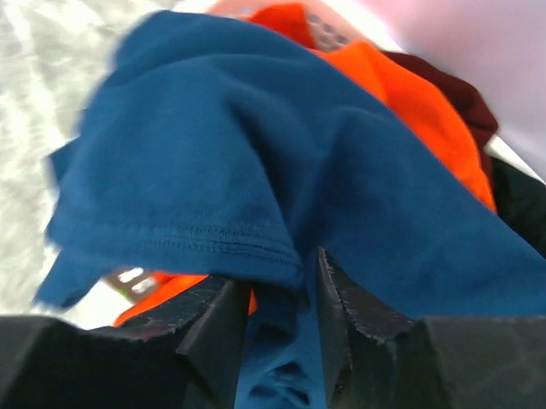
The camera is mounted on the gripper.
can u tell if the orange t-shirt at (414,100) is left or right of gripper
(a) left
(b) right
(b) right
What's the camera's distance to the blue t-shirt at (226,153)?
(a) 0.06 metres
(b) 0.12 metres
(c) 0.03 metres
(b) 0.12 metres
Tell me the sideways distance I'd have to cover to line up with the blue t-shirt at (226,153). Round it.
0.02 metres left
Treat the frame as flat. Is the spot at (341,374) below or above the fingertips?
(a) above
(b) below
(b) below
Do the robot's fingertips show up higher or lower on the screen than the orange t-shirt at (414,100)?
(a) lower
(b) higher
(a) lower
